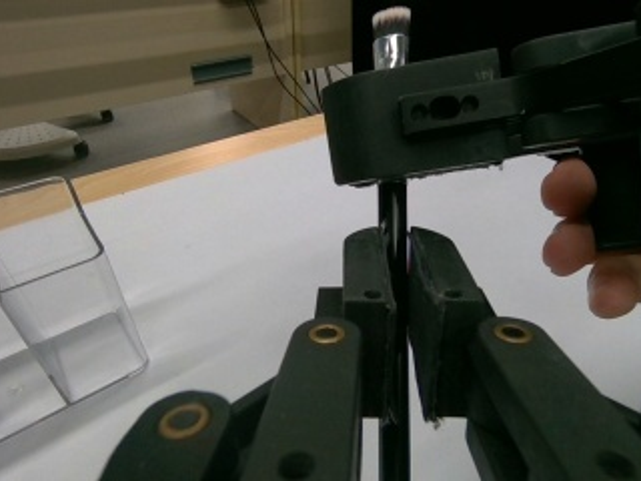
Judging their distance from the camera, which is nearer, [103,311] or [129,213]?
[103,311]

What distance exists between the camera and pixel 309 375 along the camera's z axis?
6.2cm

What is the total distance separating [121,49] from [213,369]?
1311 mm

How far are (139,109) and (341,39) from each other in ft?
3.59

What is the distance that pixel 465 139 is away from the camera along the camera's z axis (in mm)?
78

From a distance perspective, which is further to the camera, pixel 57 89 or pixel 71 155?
pixel 71 155

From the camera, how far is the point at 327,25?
1592 mm

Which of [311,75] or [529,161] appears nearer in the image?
[529,161]

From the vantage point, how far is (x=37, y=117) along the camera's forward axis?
126.7 centimetres

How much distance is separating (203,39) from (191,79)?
131mm

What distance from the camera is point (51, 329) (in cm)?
21.0

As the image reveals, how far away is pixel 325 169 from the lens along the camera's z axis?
445 millimetres

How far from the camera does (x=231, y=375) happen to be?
254 millimetres

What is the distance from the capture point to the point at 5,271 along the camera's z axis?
0.770 feet

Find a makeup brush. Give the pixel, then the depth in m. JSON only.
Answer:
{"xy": [391, 215], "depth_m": 0.090}

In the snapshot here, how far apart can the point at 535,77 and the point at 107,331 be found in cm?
22.5

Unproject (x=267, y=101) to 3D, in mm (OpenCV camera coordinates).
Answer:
(-217, -577, 1820)

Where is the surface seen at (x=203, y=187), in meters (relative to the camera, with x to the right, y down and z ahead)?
(-0.109, -0.050, 0.418)
